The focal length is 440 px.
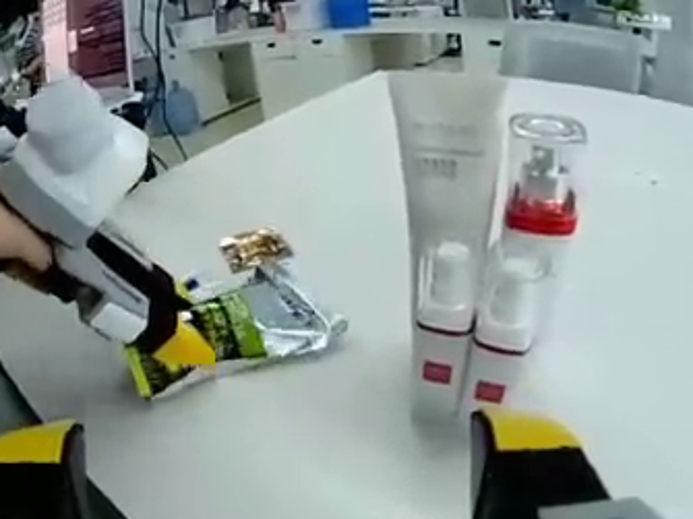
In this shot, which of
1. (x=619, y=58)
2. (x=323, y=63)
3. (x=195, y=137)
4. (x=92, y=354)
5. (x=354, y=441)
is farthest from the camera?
(x=195, y=137)

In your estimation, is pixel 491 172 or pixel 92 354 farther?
pixel 92 354

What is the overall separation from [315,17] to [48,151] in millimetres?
2897

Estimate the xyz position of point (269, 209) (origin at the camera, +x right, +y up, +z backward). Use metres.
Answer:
(-0.090, 0.058, -0.505)

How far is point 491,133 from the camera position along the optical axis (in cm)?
19.5

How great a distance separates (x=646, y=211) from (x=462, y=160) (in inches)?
14.29

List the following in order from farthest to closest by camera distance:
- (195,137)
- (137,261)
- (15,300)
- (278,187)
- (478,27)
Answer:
1. (195,137)
2. (478,27)
3. (278,187)
4. (15,300)
5. (137,261)

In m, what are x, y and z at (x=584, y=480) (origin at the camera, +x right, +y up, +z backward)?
(0.053, -0.048, -0.075)

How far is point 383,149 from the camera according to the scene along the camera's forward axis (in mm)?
636

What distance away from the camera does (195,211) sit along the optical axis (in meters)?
0.523

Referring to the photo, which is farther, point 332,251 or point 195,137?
point 195,137

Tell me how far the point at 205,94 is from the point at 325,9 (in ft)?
4.599

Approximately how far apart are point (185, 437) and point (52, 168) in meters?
0.181

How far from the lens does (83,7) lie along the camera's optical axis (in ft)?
1.793

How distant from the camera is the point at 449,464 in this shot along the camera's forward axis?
0.223 m

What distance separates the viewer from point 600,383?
0.251m

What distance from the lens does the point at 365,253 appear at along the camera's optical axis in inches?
16.08

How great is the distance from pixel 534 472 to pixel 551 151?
0.492 feet

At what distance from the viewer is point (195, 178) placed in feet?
2.029

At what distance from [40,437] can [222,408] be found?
19.6 centimetres

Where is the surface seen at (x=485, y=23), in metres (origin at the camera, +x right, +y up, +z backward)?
(0.905, 1.409, -2.302)

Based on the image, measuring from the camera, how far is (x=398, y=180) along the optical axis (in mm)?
535

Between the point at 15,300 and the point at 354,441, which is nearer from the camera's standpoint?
the point at 354,441
